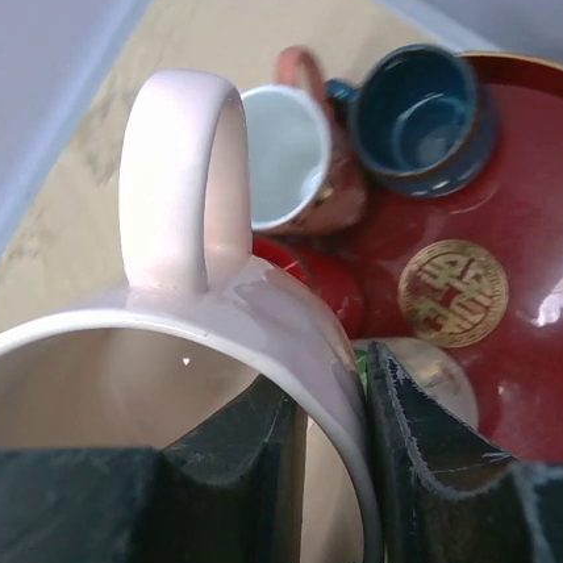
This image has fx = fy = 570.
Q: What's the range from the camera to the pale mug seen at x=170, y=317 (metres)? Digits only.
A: 0.097
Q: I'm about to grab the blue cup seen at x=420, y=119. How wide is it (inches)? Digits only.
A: 3.1
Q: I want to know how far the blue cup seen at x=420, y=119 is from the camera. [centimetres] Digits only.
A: 38.2
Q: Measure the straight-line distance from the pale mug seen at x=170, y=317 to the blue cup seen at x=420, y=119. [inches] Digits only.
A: 12.5
